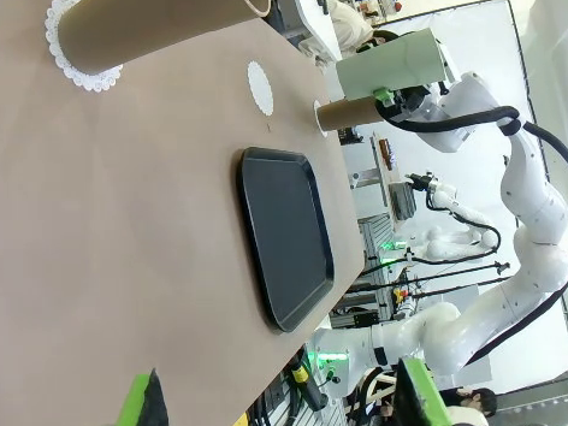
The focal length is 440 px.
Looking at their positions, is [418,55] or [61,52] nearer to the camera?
[61,52]

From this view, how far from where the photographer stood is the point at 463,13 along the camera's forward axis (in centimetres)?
275.1

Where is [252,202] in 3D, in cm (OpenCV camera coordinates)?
(-4.3, -1.4, 59.1)

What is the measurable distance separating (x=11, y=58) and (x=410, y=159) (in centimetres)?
286.4

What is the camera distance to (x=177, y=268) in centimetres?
40.3

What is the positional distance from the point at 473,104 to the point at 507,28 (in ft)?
8.512

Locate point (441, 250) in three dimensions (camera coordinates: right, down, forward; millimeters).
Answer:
(934, 221, 2479)

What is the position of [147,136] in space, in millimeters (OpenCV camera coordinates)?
(-130, -74, 400)

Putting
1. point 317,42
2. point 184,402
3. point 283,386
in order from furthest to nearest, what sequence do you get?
point 317,42, point 283,386, point 184,402

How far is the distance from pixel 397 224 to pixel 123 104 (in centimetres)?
197.1

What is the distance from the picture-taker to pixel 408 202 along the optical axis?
2.292m

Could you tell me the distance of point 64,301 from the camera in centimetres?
26.6

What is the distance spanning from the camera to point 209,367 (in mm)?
415

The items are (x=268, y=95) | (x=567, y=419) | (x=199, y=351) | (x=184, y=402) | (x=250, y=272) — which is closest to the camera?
(x=184, y=402)

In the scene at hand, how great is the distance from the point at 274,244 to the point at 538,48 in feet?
13.320

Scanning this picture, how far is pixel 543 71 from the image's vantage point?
346.6cm

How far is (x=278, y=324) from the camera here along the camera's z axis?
1.853 ft

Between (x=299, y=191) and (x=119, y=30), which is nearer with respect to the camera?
(x=119, y=30)

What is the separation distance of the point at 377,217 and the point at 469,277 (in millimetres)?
842

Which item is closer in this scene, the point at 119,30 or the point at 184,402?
the point at 119,30

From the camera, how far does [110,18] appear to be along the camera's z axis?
28.0cm

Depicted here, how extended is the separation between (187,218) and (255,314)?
6.66 inches

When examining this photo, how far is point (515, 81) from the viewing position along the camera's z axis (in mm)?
2711
